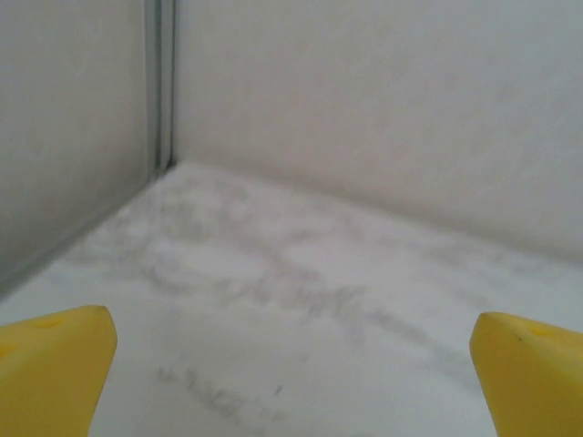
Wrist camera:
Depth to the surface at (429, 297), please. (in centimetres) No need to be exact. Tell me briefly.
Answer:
It's roughly 38 cm from the lens.
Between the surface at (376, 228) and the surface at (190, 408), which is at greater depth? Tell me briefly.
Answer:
the surface at (376, 228)
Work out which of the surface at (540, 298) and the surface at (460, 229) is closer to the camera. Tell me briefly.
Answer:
The surface at (540, 298) is closer to the camera.
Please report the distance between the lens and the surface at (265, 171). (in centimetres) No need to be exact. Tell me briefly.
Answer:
Somewhere near 56 cm.
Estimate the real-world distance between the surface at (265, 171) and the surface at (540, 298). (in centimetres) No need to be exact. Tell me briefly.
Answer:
Around 40 cm, point to point.
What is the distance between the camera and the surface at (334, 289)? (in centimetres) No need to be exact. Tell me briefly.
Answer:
That's 36 cm.
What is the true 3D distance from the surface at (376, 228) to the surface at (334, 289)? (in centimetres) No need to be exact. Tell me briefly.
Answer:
They're about 15 cm apart.
